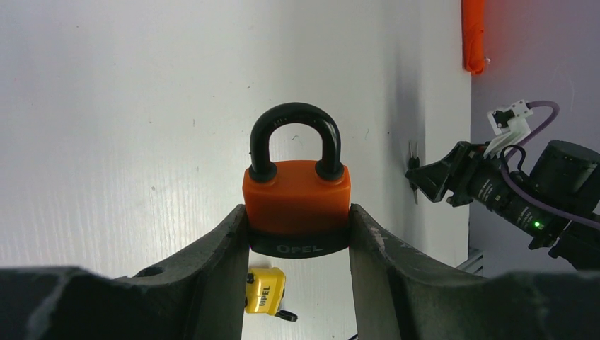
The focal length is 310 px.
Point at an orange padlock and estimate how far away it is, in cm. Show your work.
Position in the image: (296, 190)
Edge pixels: (243, 180), (349, 180)
Size in pixels = 349 − 243 = 106 px
Physical size ≈ 4.3 cm
Distance = focal length × physical size / size in pixels = 310 × 4.3 / 106 = 12.6 cm
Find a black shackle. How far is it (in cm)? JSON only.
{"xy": [290, 112], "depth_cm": 10.5}
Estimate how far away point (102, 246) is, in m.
0.249
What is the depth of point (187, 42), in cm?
28.2
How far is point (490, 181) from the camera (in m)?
0.420
